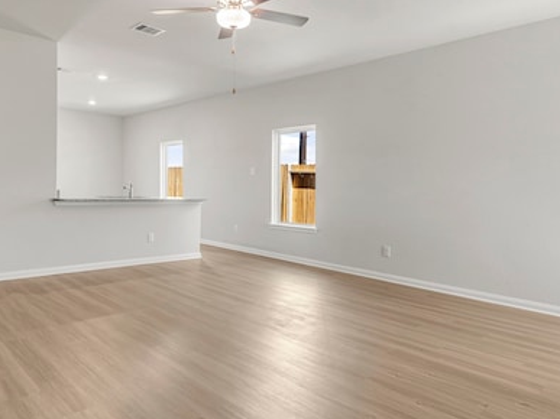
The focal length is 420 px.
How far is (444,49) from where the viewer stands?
4627mm

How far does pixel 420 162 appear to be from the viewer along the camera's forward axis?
486cm

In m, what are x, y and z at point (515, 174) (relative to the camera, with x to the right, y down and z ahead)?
(2.24, -0.34, 4.20)

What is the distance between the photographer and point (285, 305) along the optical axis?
12.5ft

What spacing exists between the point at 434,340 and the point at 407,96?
292 cm

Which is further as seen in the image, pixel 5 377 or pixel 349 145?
pixel 349 145

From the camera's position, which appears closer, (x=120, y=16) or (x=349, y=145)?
(x=120, y=16)

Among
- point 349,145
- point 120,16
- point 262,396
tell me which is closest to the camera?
point 262,396

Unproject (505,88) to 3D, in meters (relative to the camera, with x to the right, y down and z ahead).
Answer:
(2.16, -1.17, 4.24)

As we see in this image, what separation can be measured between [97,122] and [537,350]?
872 centimetres

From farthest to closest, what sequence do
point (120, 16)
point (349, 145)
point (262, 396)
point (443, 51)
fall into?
point (349, 145)
point (443, 51)
point (120, 16)
point (262, 396)

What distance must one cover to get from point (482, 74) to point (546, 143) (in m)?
0.93

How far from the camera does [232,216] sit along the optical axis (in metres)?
7.12

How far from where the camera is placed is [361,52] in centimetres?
494

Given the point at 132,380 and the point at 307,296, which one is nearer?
the point at 132,380

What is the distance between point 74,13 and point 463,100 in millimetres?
3943

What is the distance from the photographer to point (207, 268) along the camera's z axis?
5414 mm

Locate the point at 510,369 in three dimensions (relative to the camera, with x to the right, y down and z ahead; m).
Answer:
(1.39, 0.97, 2.66)

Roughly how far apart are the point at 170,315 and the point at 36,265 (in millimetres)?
2211

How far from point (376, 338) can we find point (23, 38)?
15.1 feet

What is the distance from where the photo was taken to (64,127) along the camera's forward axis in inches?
329

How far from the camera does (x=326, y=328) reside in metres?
3.23

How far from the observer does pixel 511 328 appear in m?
3.48
